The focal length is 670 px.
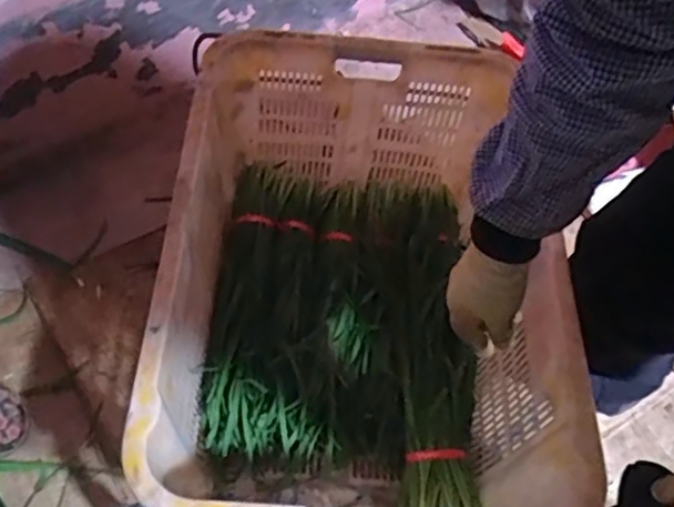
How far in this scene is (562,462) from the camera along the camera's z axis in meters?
0.728

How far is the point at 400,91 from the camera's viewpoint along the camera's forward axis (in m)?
1.110

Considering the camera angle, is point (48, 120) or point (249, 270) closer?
point (249, 270)

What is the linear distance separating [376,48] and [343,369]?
1.690ft

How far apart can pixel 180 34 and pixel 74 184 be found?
425 mm

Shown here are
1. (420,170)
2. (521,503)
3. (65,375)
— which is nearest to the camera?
(521,503)

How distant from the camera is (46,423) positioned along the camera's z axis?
108.1 cm

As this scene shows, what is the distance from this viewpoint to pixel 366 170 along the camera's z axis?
1270mm

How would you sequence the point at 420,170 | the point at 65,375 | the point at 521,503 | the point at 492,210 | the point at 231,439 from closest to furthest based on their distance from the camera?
1. the point at 492,210
2. the point at 521,503
3. the point at 231,439
4. the point at 65,375
5. the point at 420,170

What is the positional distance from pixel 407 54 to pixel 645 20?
69.2 centimetres

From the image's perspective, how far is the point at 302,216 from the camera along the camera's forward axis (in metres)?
1.239

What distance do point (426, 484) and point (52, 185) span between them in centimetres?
107.7

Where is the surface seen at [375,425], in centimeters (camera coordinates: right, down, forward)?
(5.9, 26.8, 105.1)

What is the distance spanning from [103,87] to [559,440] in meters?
1.264

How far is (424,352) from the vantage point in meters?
1.019

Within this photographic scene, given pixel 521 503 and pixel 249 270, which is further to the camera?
pixel 249 270

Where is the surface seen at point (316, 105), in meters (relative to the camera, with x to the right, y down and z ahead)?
(-0.037, -0.260, 1.180)

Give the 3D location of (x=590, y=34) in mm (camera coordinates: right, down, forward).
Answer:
(159, -138, 429)

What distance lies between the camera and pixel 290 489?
3.353ft

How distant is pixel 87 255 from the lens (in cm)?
133.4

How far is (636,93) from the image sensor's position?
0.457 meters

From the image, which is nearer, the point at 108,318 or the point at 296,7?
the point at 108,318

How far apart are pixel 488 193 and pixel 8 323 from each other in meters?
0.994
